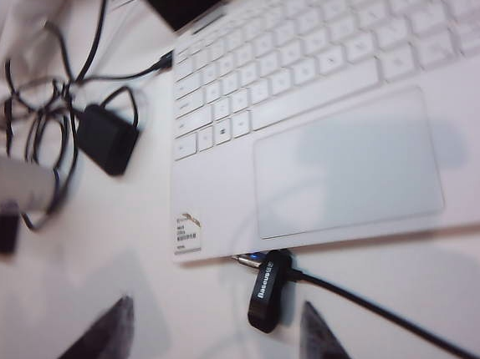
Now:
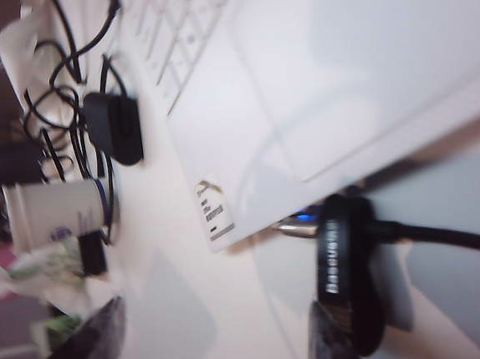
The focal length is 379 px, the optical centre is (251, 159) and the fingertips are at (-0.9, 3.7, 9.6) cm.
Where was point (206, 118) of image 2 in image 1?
[210, 178]
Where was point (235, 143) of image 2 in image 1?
[225, 201]
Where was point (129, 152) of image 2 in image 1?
[117, 166]
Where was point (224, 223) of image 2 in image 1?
[192, 245]
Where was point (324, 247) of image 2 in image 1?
[262, 274]
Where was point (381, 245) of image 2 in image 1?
[289, 281]
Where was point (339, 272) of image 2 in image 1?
[267, 288]
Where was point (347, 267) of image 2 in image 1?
[271, 287]
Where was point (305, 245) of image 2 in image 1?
[251, 271]
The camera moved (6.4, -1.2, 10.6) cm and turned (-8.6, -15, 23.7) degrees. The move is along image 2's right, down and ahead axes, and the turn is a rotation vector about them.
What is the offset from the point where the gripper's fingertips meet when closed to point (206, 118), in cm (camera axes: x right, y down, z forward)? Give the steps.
Match in image 1: (210, 178)
Lens distortion: small
Without the rotation = (210, 178) rotated by (8.6, 15, -23.7) degrees = (307, 117)
Disparity in x = 307 − 206 = 101 px
Pixels from centre = 307 − 251 = 56 px
Depth = (focal length × move right − pixels from centre × move ahead) ÷ disparity = (379 × 6.4 − 56 × 10.6) ÷ 101 = (2425.6 − 593.6) ÷ 101 = 1832 ÷ 101 = 18.1 cm
Right of the camera = (x − centre x) × depth ÷ focal length = (206 − 251) × 18.1 ÷ 379 = -2.1 cm
Down from the camera = (y − centre y) × depth ÷ focal length = (118 − 159) × 18.1 ÷ 379 = -2.0 cm
Offset = (right, down, depth) − fingertips = (-2.1, -2.0, 18.1) − (-0.9, 3.7, 9.6) = (-1.2, -5.7, 8.5) cm
If I closed now, would that point be between the fingertips? no
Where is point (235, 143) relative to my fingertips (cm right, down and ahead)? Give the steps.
Match in image 1: (225, 201)
Lens distortion: small
Without the rotation = (225, 201) rotated by (8.6, 15, -23.7) degrees = (330, 132)
Disparity in x = 330 − 235 = 95 px
Pixels from centre = 330 − 251 = 79 px
Depth = (focal length × move right − pixels from centre × move ahead) ÷ disparity = (379 × 6.4 − 79 × 10.6) ÷ 95 = (2425.6 − 837.4) ÷ 95 = 1588.2 ÷ 95 = 16.7 cm
Right of the camera = (x − centre x) × depth ÷ focal length = (235 − 251) × 16.7 ÷ 379 = -0.7 cm
Down from the camera = (y − centre y) × depth ÷ focal length = (143 − 159) × 16.7 ÷ 379 = -0.7 cm
Offset = (right, down, depth) − fingertips = (-0.7, -0.7, 16.7) − (-0.9, 3.7, 9.6) = (0.2, -4.4, 7.1) cm
If I closed now, would that point be between the fingertips? no
